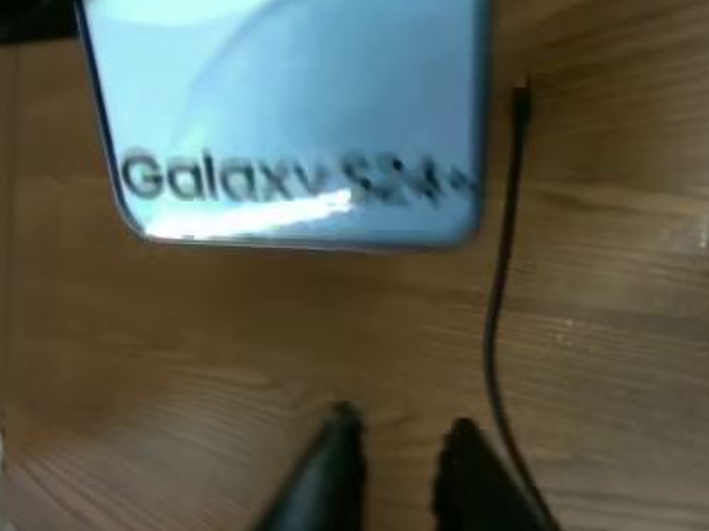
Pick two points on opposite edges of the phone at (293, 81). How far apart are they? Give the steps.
Physical size: about 7.6 cm
Edge pixels: (95, 81), (485, 81)
Size in pixels = 485 - 95 = 390 px
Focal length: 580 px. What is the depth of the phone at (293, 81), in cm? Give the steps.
Depth = focal length * physical size / size in pixels = 580 * 7.6 / 390 = 11.3 cm
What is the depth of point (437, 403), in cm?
39.9
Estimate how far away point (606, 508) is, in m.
0.339
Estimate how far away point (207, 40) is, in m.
0.109
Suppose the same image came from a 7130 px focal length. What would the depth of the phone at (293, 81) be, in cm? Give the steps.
Depth = focal length * physical size / size in pixels = 7130 * 7.6 / 390 = 138.9 cm
